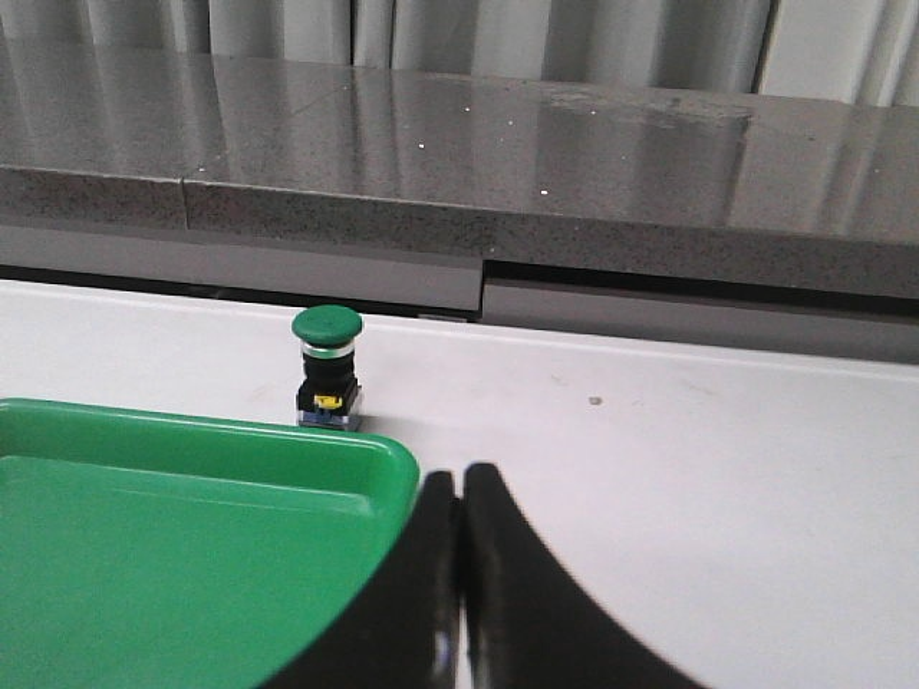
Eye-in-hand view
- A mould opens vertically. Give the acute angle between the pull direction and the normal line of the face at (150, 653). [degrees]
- 1°
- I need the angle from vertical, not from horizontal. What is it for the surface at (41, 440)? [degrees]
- 23°
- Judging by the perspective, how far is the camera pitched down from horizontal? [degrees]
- 30°
